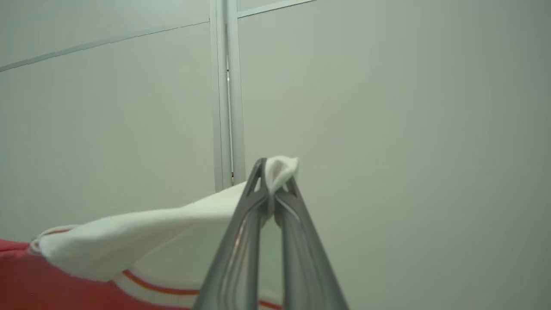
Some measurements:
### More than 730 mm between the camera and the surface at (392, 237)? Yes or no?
no

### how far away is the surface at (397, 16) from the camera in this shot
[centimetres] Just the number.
47.4

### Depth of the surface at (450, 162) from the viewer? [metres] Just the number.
0.427

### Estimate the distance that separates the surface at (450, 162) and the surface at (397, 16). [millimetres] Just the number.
348

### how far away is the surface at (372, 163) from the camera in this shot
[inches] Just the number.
18.0

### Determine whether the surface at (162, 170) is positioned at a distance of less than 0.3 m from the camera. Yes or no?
no

